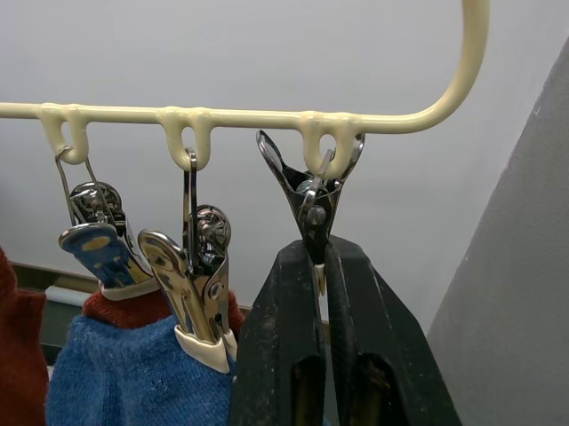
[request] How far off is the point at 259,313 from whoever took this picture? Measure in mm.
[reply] Approx. 70 millimeters
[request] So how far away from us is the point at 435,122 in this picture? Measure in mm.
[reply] Approx. 90 millimeters
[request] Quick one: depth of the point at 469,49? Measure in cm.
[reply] Approx. 8 centimeters
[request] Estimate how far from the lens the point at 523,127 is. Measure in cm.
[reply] Approx. 76 centimeters
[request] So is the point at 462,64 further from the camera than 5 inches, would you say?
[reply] No
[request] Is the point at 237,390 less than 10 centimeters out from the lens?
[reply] Yes
